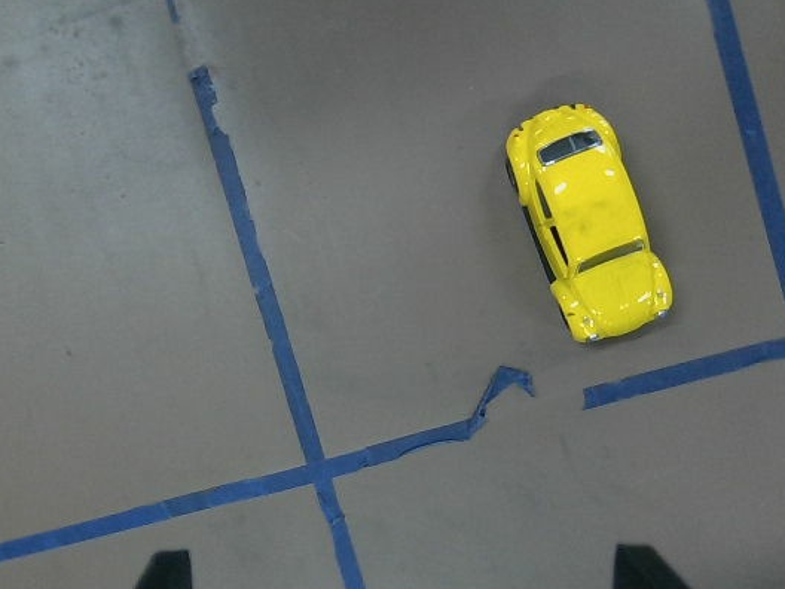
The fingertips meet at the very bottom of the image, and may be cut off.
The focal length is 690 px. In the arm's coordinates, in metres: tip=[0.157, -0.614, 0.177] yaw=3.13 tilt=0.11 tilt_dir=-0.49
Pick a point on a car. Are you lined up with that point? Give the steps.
Car: at (610, 286)
Where the gripper would land: (410, 416)
Offset right in the picture ~ 0.089 m
Offset up in the picture ~ 0.064 m
Picture right, in the arm's axes = (cos(yaw), sin(yaw)) = (cos(3.13), sin(3.13)) = (-1.000, 0.012)
Picture up, in the arm's axes = (-sin(yaw), cos(yaw)) = (-0.012, -1.000)
Move = offset right * picture right + offset up * picture up = 0.089 * (-1.000, 0.012) + 0.064 * (-0.012, -1.000) = (-0.090, -0.063) m
Target = tip + move = (0.157, -0.614) + (-0.090, -0.063) = (0.067, -0.677) m
Length of the move = sqrt((-0.090)**2 + (-0.063)**2) = 0.110 m
Lined up (within 0.02 m)? 0.110 >= 0.02, so no
